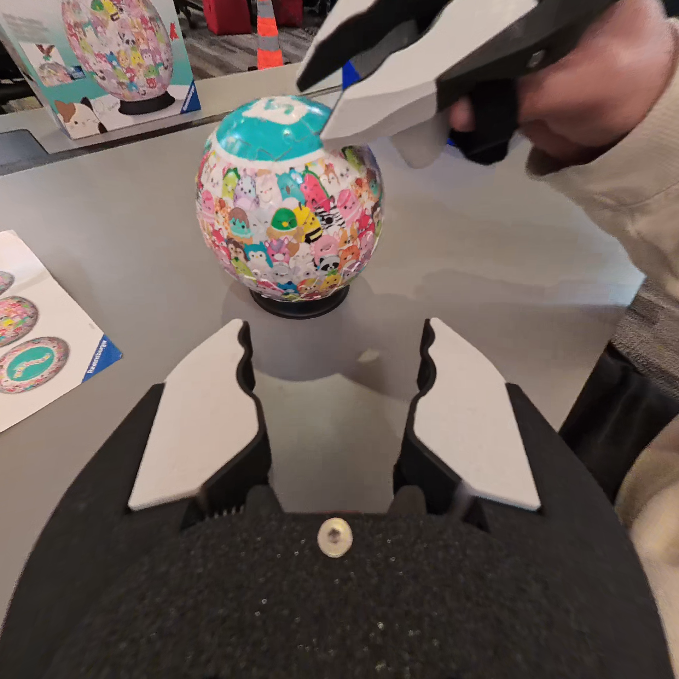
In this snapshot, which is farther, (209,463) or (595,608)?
(209,463)

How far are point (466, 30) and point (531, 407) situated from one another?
0.144m

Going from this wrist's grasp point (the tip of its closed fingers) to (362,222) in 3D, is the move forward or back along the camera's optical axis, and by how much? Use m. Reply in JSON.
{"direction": "forward", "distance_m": 0.026}

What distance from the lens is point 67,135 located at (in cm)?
38.2

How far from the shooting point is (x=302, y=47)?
3122 mm

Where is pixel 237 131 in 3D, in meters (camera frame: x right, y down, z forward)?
(-0.053, -0.109, 0.149)

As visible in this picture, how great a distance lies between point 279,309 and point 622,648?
22.6 centimetres

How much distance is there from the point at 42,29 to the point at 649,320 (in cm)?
189.8

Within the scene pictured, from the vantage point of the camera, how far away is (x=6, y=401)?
185mm

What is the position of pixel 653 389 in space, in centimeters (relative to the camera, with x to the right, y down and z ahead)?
(37.0, 5.9, 33.6)

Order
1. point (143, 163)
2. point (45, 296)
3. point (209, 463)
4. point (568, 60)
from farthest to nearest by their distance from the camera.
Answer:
1. point (143, 163)
2. point (45, 296)
3. point (568, 60)
4. point (209, 463)

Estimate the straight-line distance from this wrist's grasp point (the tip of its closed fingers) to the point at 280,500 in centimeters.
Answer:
11.1

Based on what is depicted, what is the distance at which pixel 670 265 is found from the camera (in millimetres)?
203

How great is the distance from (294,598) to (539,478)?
54 millimetres

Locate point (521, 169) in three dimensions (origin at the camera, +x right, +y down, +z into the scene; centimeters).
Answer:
(26.8, -25.1, 41.9)

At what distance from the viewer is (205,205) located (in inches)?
6.48

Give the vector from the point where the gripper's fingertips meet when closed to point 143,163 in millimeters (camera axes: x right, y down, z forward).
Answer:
(-247, -213, 218)

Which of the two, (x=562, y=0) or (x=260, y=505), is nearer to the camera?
(x=260, y=505)

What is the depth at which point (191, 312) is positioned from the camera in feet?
0.775

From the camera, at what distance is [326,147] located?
5.75 inches

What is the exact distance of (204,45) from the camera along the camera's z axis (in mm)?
2967

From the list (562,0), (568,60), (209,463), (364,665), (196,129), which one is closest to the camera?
(364,665)

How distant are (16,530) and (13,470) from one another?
0.035m

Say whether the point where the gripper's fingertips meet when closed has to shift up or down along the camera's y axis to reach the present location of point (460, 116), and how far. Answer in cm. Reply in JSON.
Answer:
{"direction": "up", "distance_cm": 10.1}

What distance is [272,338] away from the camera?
8.96 inches

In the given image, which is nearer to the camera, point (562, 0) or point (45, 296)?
point (562, 0)

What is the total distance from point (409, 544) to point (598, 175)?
24.3 cm
